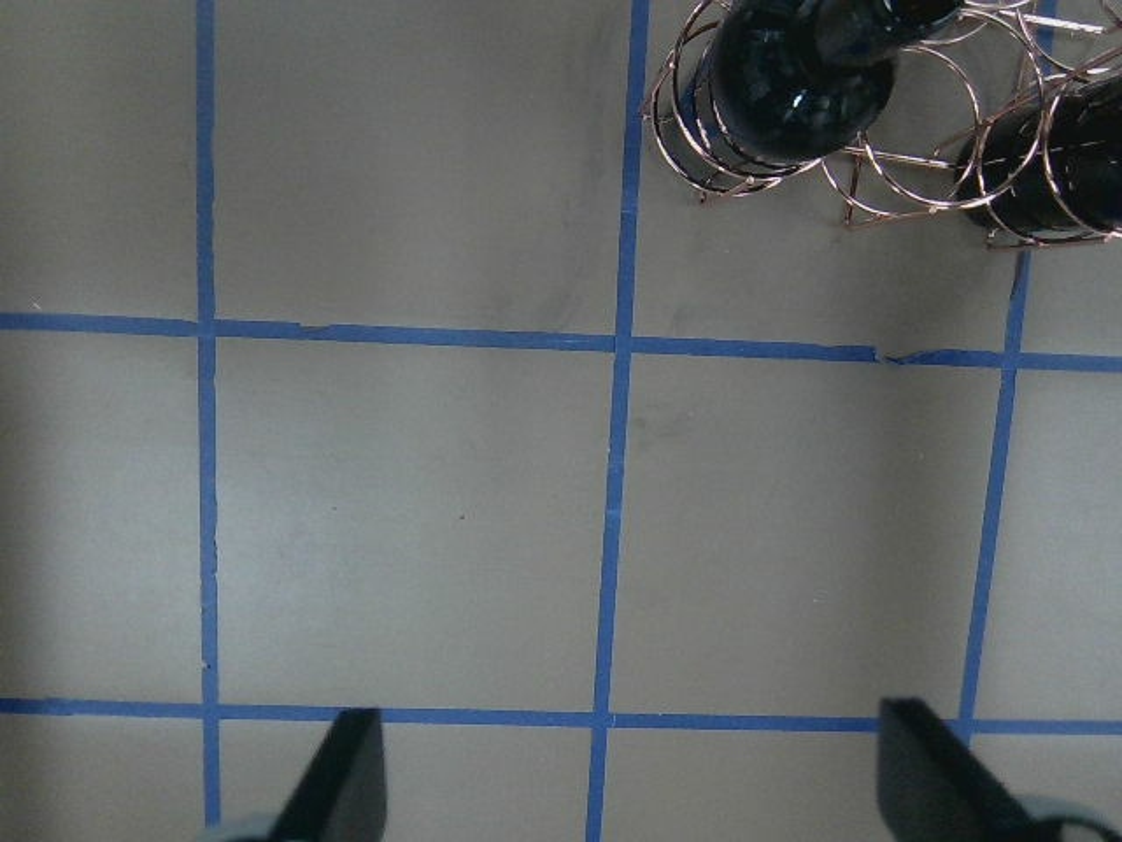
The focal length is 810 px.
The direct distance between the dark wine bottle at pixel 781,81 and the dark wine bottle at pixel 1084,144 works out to 16.0 centimetres.
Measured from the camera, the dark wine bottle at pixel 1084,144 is 35.6 centimetres away.
